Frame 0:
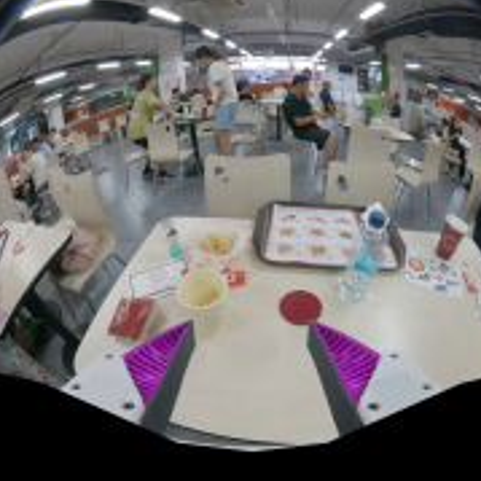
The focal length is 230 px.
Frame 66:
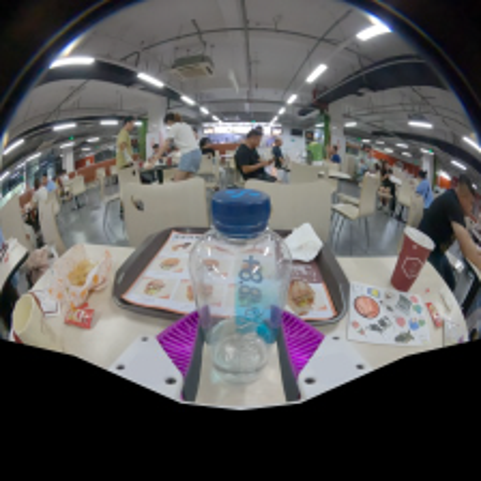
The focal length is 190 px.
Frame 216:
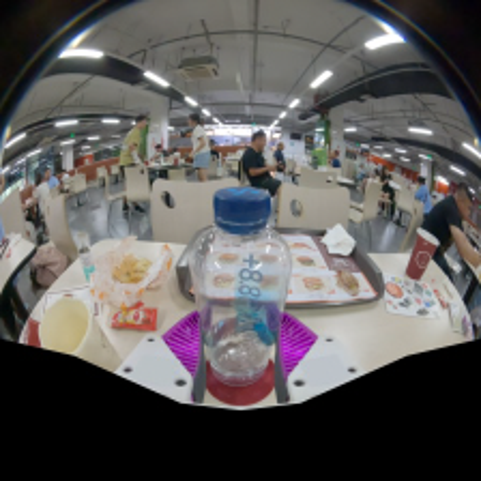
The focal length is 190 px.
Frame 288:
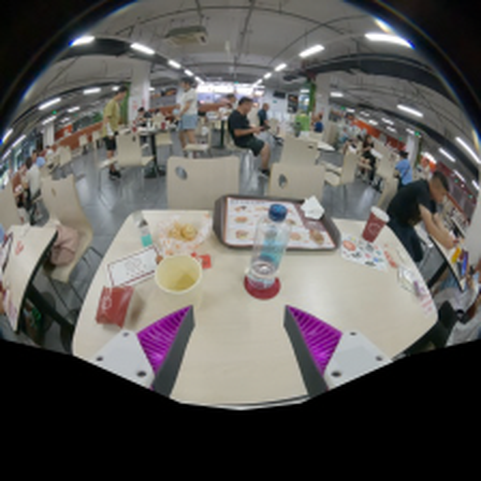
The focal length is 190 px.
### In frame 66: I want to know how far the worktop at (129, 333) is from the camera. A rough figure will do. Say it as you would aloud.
two hundred seventeen millimetres

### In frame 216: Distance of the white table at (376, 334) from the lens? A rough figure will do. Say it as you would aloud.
two hundred seventeen millimetres

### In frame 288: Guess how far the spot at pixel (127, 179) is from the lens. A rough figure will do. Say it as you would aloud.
two thousand six hundred ninety-four millimetres

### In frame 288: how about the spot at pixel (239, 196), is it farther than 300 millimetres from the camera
yes

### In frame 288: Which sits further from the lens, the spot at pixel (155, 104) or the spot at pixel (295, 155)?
the spot at pixel (155, 104)

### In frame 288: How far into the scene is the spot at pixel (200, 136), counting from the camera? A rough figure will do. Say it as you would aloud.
three thousand one hundred eight millimetres

